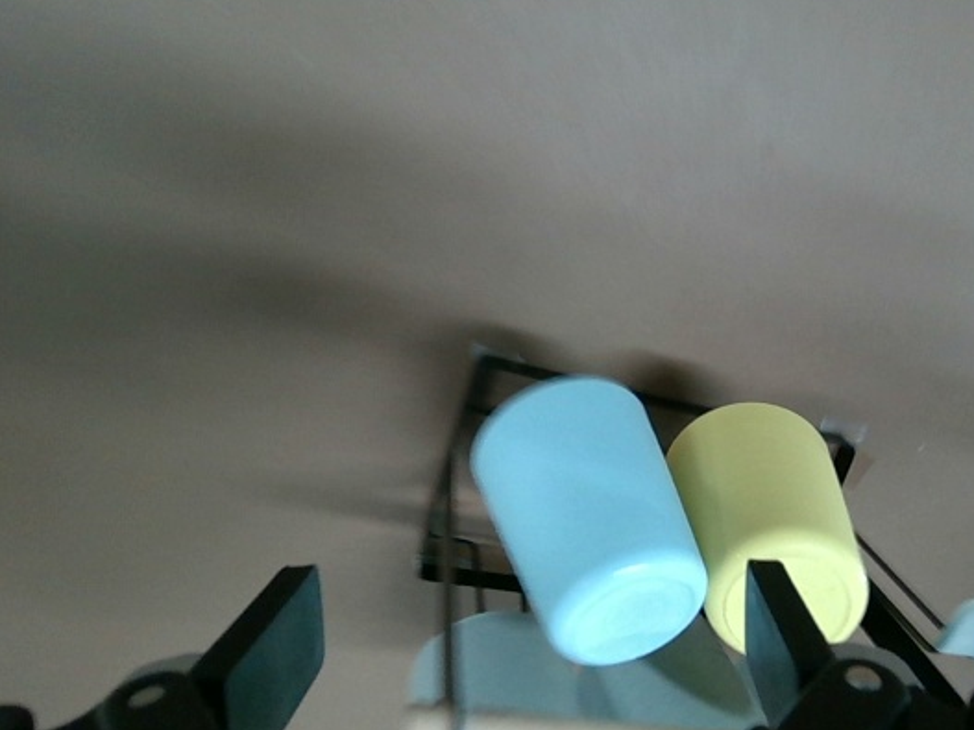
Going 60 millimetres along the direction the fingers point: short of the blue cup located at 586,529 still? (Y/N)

Y

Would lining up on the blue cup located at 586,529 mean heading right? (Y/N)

Y

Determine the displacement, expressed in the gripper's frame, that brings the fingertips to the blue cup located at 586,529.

12 millimetres to the right, 23 millimetres down and 84 millimetres forward

